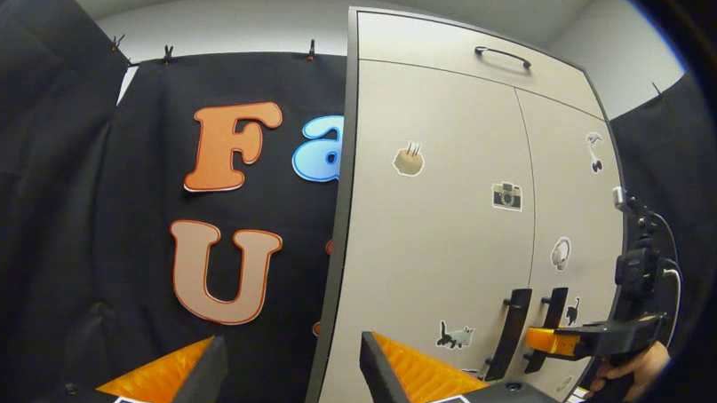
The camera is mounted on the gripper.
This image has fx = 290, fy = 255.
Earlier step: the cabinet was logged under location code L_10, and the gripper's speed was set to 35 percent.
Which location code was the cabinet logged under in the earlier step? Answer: The cabinet was logged under location code L_10.
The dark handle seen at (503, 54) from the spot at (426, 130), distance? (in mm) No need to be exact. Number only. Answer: 277
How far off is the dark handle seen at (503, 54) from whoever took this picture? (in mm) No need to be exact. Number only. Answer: 405
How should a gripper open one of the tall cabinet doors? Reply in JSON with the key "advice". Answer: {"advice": "Grip the door's dark vertical handle firmly and pull it slowly outward, letting the gripper follow the door's swing."}
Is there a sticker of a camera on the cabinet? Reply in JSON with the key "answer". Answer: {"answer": "yes"}
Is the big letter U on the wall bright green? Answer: No, it's a pinkish-orange colour.
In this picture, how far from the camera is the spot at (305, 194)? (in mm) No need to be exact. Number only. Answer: 751
